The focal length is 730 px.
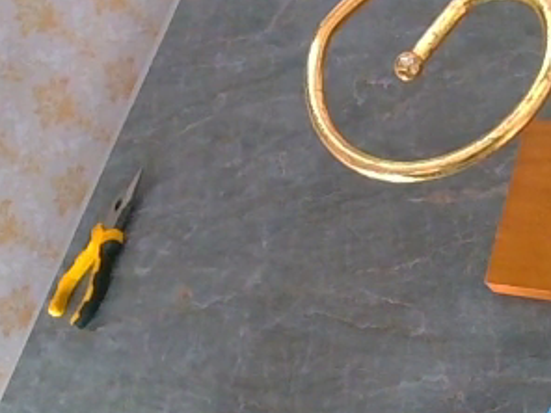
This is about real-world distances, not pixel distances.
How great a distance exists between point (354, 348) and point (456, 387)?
0.084 m

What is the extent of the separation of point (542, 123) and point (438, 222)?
3.90 inches

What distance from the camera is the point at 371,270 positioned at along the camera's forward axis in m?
0.534

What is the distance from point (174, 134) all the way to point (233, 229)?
0.145m

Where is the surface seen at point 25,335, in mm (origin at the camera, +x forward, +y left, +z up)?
(805, 269, -141)

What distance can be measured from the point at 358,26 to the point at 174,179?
0.218 meters

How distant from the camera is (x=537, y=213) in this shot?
1.504 ft

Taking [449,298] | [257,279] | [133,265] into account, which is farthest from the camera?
[133,265]

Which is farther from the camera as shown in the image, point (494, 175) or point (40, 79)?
point (40, 79)

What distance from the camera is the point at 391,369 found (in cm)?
49.0

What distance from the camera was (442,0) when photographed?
607 mm

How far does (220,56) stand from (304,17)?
9.5 cm

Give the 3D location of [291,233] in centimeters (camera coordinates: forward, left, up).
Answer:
(59.2, -1.3, -2.2)

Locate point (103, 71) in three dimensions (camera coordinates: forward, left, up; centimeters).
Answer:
(84.7, 18.9, 14.8)

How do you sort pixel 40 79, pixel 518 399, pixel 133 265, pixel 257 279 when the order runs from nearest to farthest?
pixel 518 399 < pixel 257 279 < pixel 133 265 < pixel 40 79

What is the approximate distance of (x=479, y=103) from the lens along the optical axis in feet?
1.783

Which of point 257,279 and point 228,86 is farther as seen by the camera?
point 228,86

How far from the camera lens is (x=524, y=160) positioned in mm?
479

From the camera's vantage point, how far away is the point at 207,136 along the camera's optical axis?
697 millimetres

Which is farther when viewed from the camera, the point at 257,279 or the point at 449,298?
the point at 257,279

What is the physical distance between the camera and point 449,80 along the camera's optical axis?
0.568 m

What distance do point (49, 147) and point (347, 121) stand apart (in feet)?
1.170

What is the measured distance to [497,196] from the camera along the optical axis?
50.1cm
